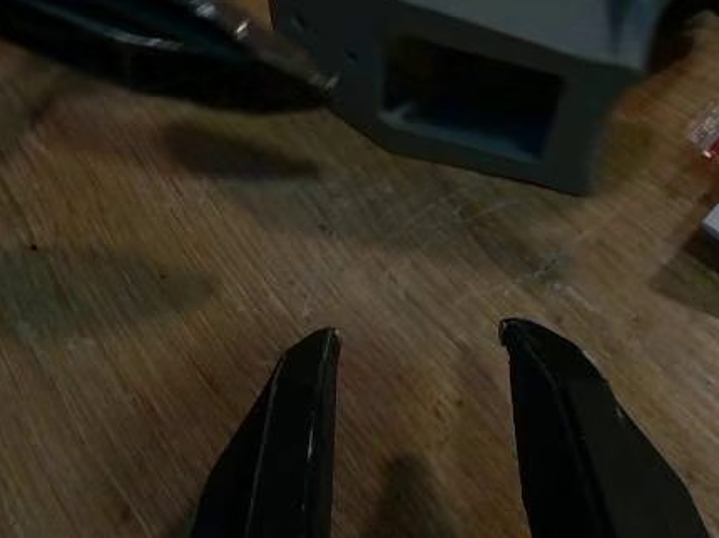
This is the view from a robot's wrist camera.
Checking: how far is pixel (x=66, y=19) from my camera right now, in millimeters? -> The estimated depth of pixel (x=66, y=19) from the camera is 120 mm.
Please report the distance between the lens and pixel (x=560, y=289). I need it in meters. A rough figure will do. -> In camera coordinates, pixel (x=560, y=289) has a depth of 0.16 m.
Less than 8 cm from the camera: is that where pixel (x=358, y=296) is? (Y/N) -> N
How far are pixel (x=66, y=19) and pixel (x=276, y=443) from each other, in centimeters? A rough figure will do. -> Between pixel (x=66, y=19) and pixel (x=276, y=443), the distance is 9 cm.
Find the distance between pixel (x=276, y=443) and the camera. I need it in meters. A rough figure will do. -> Along the camera's viewing axis, pixel (x=276, y=443) is 0.08 m out.
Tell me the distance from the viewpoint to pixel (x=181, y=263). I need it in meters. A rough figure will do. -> Pixel (x=181, y=263) lies at roughly 0.17 m from the camera.
